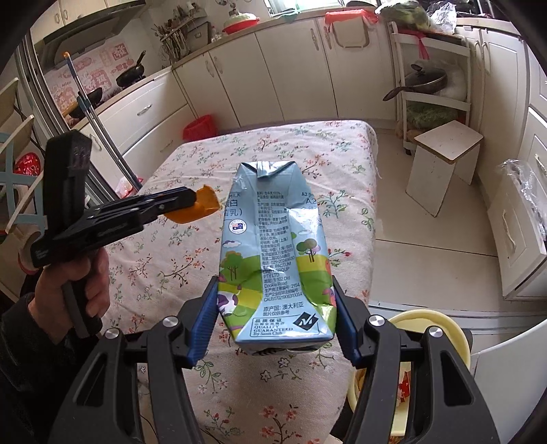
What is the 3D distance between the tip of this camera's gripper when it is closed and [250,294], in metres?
0.033

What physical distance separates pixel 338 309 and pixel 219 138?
487mm

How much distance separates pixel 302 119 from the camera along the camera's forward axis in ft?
3.974

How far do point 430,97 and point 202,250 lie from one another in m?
1.017

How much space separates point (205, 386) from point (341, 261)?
167mm

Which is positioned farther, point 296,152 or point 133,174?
point 133,174

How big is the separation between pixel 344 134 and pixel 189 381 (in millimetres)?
399

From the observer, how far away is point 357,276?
6.62 inches

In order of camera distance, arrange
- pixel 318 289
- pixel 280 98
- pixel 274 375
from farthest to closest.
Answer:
pixel 280 98, pixel 274 375, pixel 318 289

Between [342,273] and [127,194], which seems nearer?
[342,273]

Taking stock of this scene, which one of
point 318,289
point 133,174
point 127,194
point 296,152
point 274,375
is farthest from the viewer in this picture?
point 127,194

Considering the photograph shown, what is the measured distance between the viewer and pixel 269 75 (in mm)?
1020

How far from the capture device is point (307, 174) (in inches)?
11.02

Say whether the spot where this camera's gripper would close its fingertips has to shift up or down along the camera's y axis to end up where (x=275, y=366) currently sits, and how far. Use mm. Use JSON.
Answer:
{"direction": "down", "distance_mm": 70}

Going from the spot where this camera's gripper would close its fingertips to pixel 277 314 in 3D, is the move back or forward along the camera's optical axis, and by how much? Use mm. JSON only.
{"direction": "back", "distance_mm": 41}

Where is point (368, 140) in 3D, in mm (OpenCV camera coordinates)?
(156, -149, 304)

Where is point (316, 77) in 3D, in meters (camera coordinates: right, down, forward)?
(0.234, -0.858, 0.942)

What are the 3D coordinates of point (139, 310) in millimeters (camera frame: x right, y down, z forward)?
(-171, 103, 211)

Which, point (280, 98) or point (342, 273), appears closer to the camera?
point (342, 273)

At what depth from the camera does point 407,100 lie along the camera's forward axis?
66.8 cm

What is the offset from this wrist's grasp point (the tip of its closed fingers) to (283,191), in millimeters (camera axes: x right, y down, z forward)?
(4, -61, 4)

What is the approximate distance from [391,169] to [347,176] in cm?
75.3

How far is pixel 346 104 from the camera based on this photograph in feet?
3.318

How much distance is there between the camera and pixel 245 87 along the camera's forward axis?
113.2 centimetres

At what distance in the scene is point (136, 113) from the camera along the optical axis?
98.4 centimetres

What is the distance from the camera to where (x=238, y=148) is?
0.398 m

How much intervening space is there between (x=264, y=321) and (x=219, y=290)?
0.031 metres
